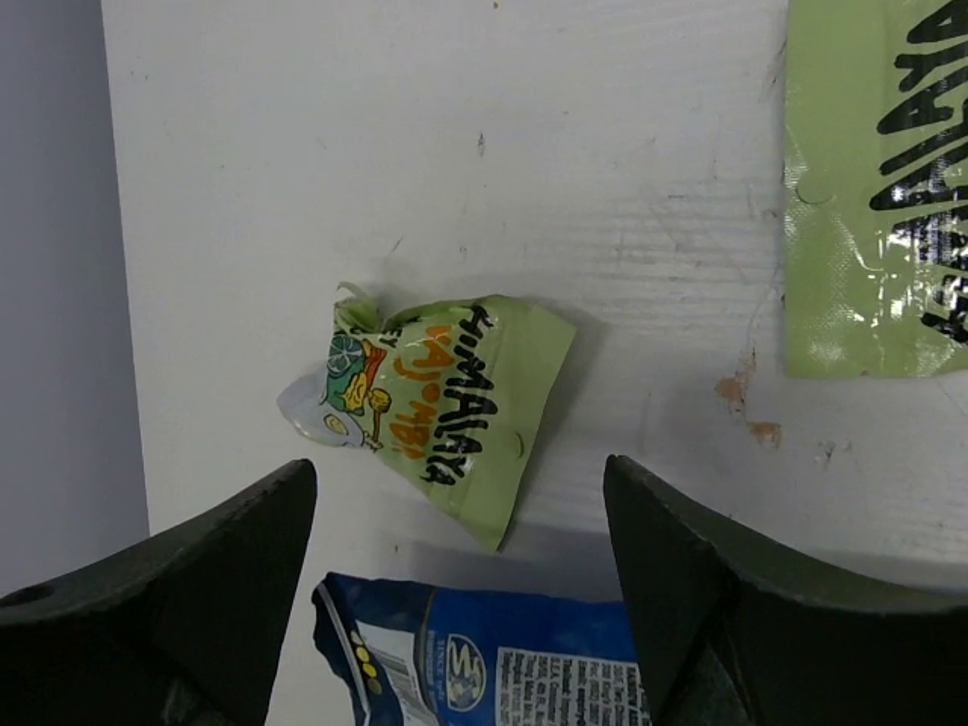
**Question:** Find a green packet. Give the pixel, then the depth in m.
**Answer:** column 446, row 406, 0.19 m

